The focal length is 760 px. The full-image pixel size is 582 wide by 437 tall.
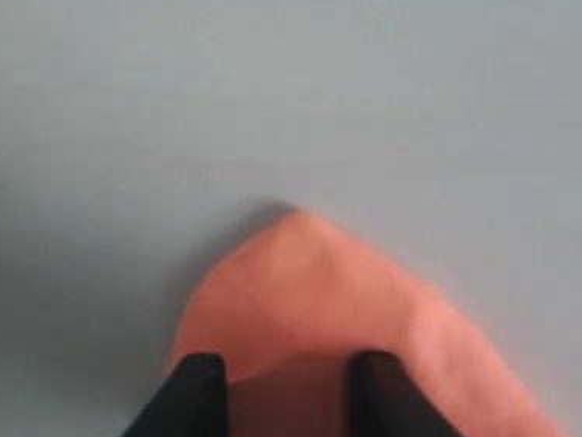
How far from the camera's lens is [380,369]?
0.109m

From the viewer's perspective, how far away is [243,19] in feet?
0.379

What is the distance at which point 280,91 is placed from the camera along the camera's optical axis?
0.381 ft

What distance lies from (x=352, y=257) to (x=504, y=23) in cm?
4.0

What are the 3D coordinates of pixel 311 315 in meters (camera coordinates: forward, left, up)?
(0.111, -0.003, -0.014)

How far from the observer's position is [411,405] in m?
0.098

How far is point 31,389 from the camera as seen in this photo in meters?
0.133

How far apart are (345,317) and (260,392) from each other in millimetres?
17

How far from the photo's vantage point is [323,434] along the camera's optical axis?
11.3 centimetres

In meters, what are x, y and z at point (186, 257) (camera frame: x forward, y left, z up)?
(0.123, 0.017, -0.006)

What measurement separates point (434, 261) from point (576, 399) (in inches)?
1.14

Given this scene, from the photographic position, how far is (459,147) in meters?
0.112

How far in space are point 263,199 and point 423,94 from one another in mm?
29

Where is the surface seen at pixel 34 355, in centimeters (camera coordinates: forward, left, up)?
(13.2, 4.4, -2.4)

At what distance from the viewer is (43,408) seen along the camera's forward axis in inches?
5.23

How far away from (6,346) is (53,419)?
15 millimetres

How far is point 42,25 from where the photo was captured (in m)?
0.122
